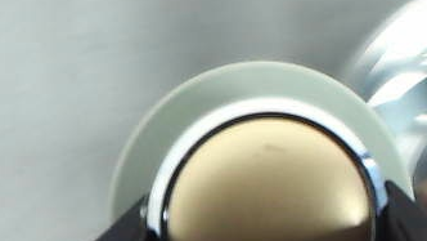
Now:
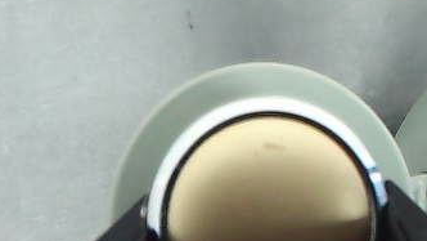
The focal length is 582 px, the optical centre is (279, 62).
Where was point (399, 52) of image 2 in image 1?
[303, 49]
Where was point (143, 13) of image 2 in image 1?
[41, 40]
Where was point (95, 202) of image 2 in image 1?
[8, 238]
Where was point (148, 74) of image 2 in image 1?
[52, 101]
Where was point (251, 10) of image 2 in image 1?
[152, 25]
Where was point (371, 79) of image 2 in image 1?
hidden
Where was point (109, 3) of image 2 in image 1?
[5, 33]
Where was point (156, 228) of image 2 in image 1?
on the gripper
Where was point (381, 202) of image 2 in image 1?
on the gripper
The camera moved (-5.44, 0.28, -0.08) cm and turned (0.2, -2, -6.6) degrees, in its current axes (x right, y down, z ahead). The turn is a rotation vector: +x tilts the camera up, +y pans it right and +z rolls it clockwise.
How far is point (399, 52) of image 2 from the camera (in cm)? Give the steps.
Same point in image 1: (303, 49)
Lens distortion: small
Corrected for the turn = (303, 49) rotated by (-0.2, 2, 6.6) degrees = (325, 55)
Parallax in x = 325 - 399 = -74 px
Pixels from centre = 325 - 279 = 46 px
Depth = (focal length * move right - pixels from centre * move ahead) / parallax = (582 * (-5.44) - 46 * (-0.08)) / (-74) = (-3166.08 - (-3.68)) / (-74) = -3162.4 / (-74) = 42.7 cm
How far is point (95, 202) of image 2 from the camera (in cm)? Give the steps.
Same point in image 1: (8, 238)
Lens distortion: small
Corrected for the turn = (8, 238) rotated by (-0.2, 2, 6.6) degrees = (14, 207)
Parallax in x = 14 - 95 = -81 px
Pixels from centre = 14 - 279 = -265 px
Depth = (focal length * move right - pixels from centre * move ahead) / parallax = (582 * (-5.44) - (-265) * (-0.08)) / (-81) = (-3166.08 - 21.2) / (-81) = -3187.28 / (-81) = 39.3 cm
